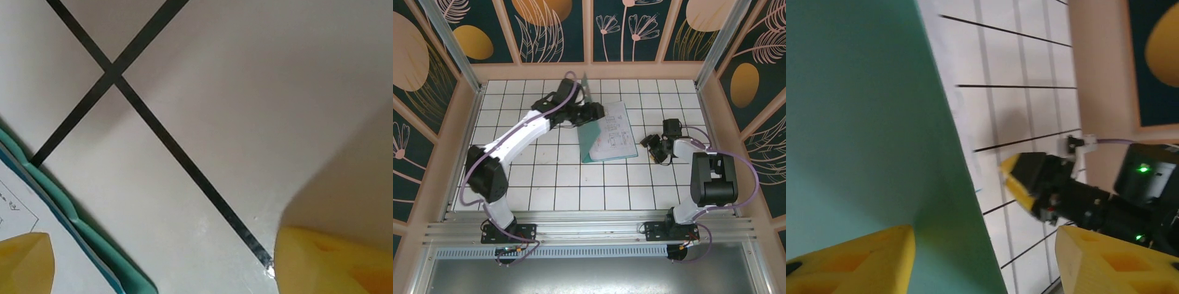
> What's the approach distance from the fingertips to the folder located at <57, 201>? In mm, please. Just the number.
38
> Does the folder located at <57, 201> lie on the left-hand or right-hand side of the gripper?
left
